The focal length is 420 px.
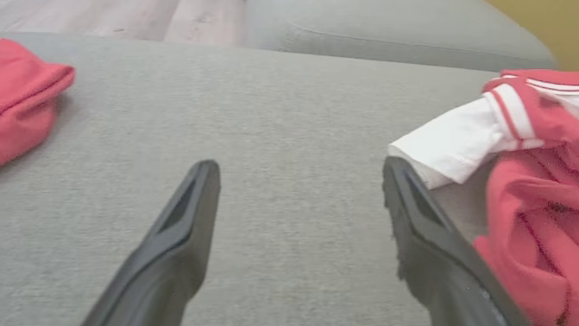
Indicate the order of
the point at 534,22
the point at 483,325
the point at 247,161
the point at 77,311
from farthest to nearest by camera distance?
the point at 534,22 > the point at 247,161 > the point at 77,311 > the point at 483,325

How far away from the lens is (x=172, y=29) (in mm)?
1462

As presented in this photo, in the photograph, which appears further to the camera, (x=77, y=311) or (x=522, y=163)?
(x=522, y=163)

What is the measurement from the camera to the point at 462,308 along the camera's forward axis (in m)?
0.068

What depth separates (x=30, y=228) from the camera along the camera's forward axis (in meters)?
0.228

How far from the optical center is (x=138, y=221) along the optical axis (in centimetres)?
24.0

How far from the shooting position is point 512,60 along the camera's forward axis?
2.386ft

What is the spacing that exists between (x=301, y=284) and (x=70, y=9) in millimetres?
1613

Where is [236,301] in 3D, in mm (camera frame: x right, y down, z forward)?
(-26, 68, 213)

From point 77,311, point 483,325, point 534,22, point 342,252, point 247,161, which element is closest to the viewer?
point 483,325

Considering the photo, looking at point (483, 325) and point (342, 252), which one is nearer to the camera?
point (483, 325)

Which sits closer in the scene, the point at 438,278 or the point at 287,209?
the point at 438,278

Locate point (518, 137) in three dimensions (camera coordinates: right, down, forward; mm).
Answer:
(142, -16, 256)

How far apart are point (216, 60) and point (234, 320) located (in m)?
0.289

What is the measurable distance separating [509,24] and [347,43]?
1.322ft

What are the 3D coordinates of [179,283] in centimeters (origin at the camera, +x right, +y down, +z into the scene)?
(-2.0, 2.2, 7.8)

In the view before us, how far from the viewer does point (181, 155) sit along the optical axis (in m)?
0.287

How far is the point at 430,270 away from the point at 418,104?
337 millimetres

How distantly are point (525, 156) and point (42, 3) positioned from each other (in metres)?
1.701

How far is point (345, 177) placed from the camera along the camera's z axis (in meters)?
0.291

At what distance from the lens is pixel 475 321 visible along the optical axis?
0.065 m

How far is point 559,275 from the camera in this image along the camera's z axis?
206 mm

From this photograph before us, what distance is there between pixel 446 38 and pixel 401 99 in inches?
15.43
